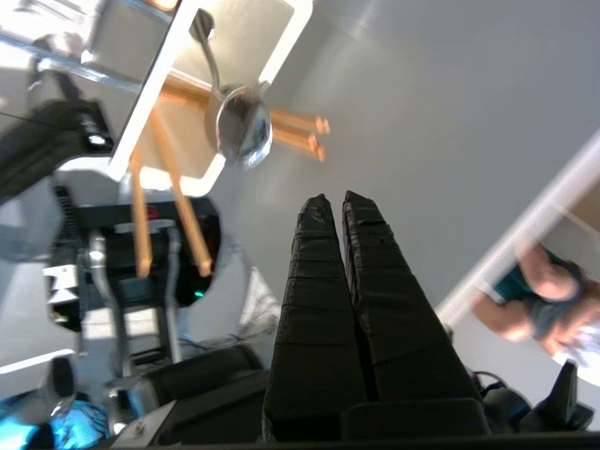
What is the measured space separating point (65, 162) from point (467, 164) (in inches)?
23.41

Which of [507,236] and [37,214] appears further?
[37,214]

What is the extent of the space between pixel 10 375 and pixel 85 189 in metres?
0.47

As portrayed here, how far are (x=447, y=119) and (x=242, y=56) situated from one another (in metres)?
0.14

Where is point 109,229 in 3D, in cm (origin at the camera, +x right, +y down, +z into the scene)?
(-33.7, 0.7, 72.2)

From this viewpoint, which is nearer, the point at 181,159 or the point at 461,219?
the point at 461,219

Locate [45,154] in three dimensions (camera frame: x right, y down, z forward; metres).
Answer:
(-0.385, -0.108, 0.620)

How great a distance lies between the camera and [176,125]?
291 mm

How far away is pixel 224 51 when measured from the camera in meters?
0.26

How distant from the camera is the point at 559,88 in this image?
0.562 ft

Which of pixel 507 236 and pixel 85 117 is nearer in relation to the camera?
pixel 507 236

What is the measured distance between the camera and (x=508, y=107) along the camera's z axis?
0.614 ft

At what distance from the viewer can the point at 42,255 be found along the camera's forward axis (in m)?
0.68

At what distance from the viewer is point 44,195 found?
62.1 centimetres

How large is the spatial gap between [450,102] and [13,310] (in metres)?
0.82

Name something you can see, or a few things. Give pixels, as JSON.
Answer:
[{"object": "person", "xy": [561, 306]}, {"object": "spoon", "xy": [240, 124]}]

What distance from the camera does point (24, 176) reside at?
615 mm

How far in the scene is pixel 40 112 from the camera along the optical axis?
65.8cm
